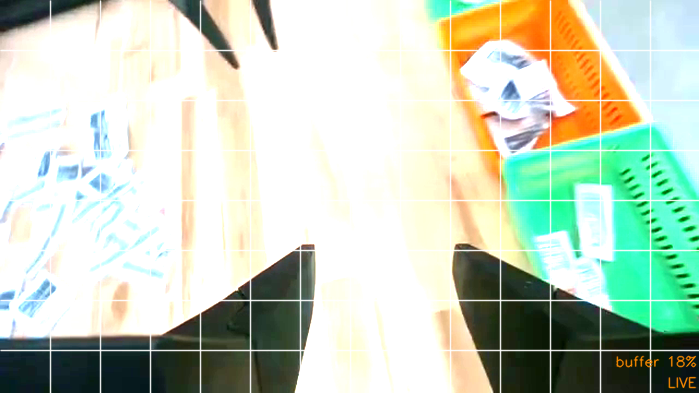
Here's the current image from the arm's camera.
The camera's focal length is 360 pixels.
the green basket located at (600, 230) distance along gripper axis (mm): 152
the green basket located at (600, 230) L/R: right
